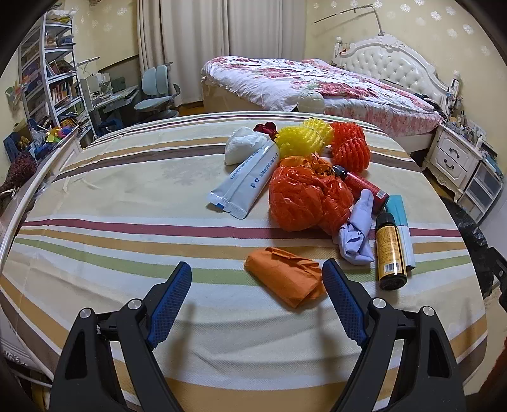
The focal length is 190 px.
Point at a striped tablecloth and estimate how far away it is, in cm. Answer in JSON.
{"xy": [127, 196], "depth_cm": 19.8}
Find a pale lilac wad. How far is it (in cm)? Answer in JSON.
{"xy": [358, 234], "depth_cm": 13.7}
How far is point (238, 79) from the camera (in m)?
0.887
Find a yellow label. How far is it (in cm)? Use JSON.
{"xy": [390, 254], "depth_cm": 12.1}
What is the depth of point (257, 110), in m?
0.704
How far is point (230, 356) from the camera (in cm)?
9.6
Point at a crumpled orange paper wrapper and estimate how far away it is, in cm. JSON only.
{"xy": [285, 279], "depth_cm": 11.9}
